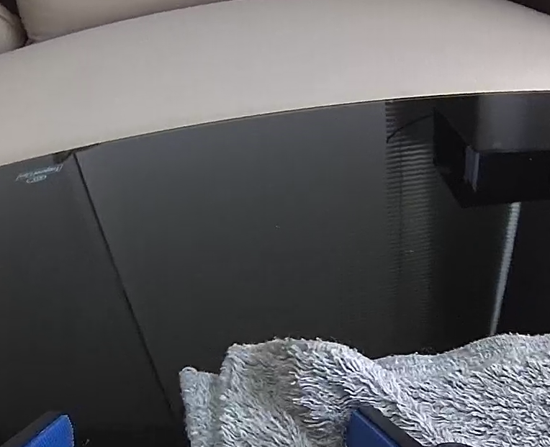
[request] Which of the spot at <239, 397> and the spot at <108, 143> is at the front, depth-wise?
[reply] The spot at <239, 397>
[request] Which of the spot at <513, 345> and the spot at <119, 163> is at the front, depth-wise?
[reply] The spot at <513, 345>
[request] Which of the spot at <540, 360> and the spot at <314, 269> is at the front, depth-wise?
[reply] The spot at <540, 360>
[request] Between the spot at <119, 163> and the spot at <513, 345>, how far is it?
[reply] 27.1 centimeters
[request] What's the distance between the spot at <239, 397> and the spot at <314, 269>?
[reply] 8.4 centimeters
